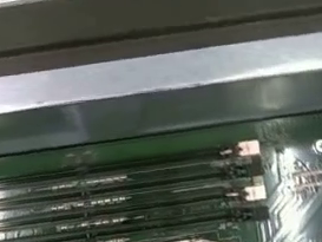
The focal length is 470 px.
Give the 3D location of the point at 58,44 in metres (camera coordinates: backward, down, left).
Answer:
(-0.083, -0.013, 0.018)

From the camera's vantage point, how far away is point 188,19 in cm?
8.6

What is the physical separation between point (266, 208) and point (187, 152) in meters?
0.045

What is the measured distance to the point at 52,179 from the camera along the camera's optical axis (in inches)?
8.79

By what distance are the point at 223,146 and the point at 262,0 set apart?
14.9cm

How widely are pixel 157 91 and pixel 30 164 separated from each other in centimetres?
15.4

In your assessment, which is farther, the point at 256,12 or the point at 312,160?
the point at 312,160

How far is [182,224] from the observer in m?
0.226

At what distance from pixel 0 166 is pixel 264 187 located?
126 mm

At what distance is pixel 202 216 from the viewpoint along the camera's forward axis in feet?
0.747

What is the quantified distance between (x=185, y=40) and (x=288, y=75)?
0.067ft

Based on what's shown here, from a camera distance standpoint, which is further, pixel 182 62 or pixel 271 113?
pixel 271 113

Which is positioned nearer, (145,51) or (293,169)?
(145,51)

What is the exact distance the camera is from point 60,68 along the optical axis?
0.083m

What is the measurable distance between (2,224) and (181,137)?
3.84 inches

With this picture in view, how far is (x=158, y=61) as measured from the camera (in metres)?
0.085

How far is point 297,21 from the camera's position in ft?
0.292

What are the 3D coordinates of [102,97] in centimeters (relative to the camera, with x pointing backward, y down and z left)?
(-8.3, -0.4, 1.1)

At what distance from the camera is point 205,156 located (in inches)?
9.11

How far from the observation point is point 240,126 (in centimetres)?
23.7

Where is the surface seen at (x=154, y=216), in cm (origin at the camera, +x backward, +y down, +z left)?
(-22.6, 4.6, 0.3)
